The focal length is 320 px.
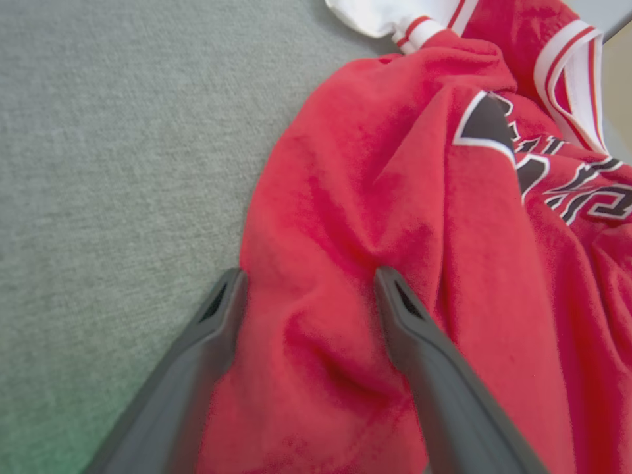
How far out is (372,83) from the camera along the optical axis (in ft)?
0.441

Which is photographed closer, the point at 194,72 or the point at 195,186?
the point at 195,186

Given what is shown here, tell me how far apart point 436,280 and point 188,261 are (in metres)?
0.071

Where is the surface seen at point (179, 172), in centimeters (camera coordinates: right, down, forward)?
(-4.4, -2.1, 10.1)

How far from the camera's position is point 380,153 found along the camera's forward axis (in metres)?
0.117

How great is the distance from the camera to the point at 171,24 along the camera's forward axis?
5.20 inches

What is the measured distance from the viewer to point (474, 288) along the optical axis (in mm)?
96

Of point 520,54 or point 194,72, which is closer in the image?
point 194,72

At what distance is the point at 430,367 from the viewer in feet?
0.228

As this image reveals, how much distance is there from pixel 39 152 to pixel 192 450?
8.8 centimetres

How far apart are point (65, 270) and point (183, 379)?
42 mm

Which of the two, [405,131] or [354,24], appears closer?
[405,131]

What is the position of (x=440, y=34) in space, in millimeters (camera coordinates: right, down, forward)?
(65, -105, 166)

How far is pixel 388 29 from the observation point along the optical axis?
175 mm

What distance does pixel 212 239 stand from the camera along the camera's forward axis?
96 mm

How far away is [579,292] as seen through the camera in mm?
145
